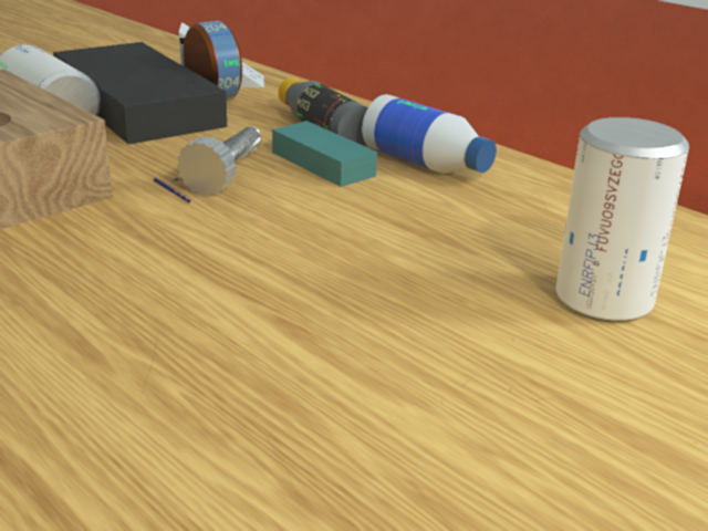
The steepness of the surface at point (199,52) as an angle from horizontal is 90 degrees.
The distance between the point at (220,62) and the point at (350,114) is 17.6 cm.
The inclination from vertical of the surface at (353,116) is 0 degrees.
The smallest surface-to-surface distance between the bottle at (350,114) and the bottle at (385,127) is 0.7 cm.
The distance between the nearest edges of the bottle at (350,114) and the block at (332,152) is 0.8 cm.
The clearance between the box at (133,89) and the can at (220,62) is 1.0 cm.
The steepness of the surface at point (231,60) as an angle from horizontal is 74 degrees.
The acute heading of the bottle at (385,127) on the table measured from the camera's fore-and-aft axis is 47 degrees.
